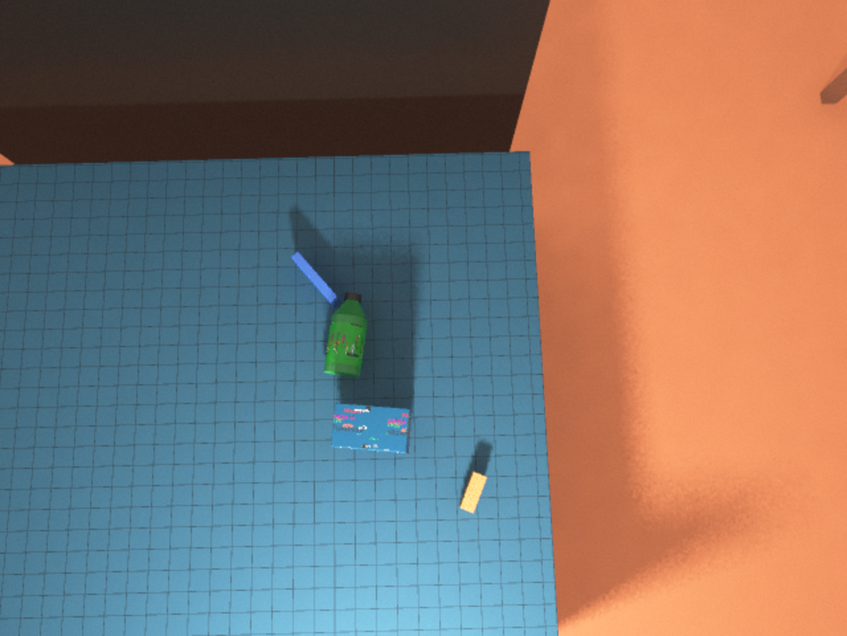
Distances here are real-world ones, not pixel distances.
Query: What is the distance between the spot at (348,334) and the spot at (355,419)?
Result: 0.188 m
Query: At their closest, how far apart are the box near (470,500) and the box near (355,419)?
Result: 0.114 m
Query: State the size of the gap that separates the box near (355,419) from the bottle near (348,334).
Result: 0.059 m
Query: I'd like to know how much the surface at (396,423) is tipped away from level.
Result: 0°
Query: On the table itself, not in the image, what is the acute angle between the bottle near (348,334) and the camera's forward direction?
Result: 8°
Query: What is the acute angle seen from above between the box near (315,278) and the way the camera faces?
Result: 40°
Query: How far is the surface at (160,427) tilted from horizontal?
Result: 0°
